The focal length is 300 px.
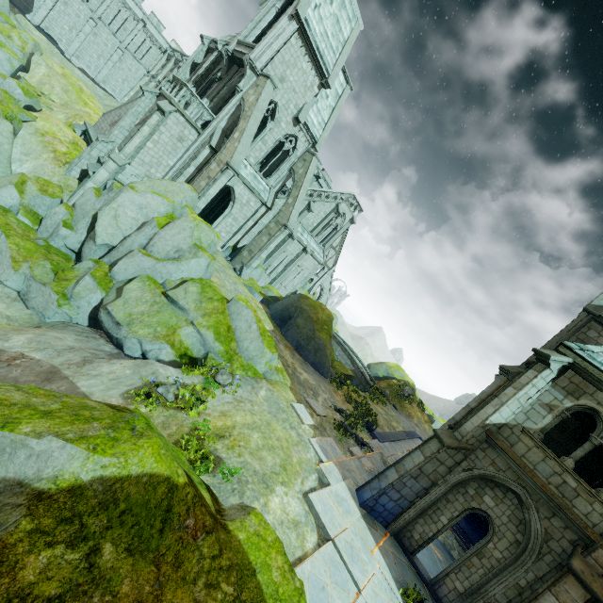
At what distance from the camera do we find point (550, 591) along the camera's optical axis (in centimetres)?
776

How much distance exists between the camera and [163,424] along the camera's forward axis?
8.38 m

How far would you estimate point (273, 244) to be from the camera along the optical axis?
24.7 meters

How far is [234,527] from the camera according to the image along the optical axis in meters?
3.76

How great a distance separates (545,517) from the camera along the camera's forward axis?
8.66 metres

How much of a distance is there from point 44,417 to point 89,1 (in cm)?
5752

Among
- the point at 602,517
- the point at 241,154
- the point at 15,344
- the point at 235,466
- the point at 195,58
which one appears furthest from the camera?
the point at 195,58

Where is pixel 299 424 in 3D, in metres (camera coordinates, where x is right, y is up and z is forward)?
(-0.09, -4.87, 11.95)

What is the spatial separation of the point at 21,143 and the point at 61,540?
1051 inches

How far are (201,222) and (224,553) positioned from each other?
47.4 feet

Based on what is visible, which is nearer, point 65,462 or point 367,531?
point 65,462

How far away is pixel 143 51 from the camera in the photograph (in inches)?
1715

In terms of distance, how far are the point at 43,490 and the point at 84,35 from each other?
57.4 m

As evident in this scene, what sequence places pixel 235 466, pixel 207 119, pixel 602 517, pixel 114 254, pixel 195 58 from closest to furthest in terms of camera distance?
pixel 235 466 < pixel 602 517 < pixel 114 254 < pixel 207 119 < pixel 195 58

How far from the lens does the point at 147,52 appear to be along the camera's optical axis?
4394 cm

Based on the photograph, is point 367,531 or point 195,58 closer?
point 367,531

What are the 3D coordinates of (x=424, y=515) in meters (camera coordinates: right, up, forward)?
(4.17, -7.28, 10.23)

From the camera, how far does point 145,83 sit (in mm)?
45094

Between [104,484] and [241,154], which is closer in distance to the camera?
[104,484]

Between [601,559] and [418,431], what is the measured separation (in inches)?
1038

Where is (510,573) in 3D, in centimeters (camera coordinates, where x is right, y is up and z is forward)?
(601, -783, 869)

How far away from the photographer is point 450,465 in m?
10.0

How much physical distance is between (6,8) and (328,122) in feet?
98.7
